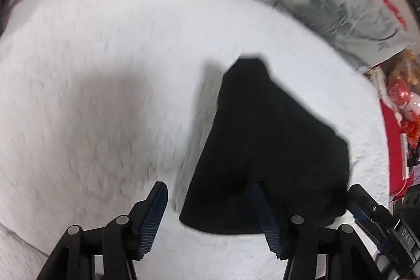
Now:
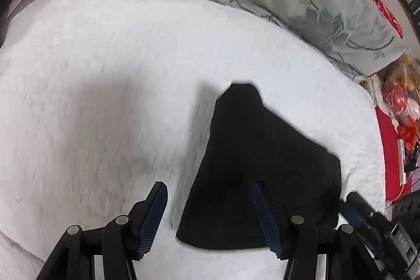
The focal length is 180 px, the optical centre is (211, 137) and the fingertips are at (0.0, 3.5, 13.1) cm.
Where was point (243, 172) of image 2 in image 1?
[249, 154]
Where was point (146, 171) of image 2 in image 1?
[148, 149]
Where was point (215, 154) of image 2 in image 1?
[221, 134]
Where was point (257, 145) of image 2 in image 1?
[264, 123]
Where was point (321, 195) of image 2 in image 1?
[329, 180]
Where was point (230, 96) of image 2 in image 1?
[236, 71]
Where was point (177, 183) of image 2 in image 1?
[181, 161]
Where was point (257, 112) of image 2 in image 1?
[264, 88]
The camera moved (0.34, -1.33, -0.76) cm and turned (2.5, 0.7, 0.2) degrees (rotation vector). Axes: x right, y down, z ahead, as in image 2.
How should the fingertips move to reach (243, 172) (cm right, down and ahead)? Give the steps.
Match in image 1: (249, 154)
Lens distortion: too large to triangulate
Depth ≈ 16.6 cm
Right of the camera ≈ 3.1 cm
Down from the camera ≈ 3.3 cm
From the fingertips = (right, down, depth) − fingertips = (3.1, 3.3, 16.6) − (0.0, 3.5, 13.1) = (3.1, -0.2, 3.5) cm
Is that point where the fingertips would close? no
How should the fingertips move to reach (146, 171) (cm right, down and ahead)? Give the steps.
Match in image 1: (148, 149)
Lens distortion: too large to triangulate
Depth ≈ 15.3 cm
Right of the camera ≈ -5.9 cm
Down from the camera ≈ 3.1 cm
From the fingertips = (right, down, depth) − fingertips = (-5.9, 3.1, 15.3) − (0.0, 3.5, 13.1) = (-5.9, -0.4, 2.2) cm
Is that point where the fingertips would close? no
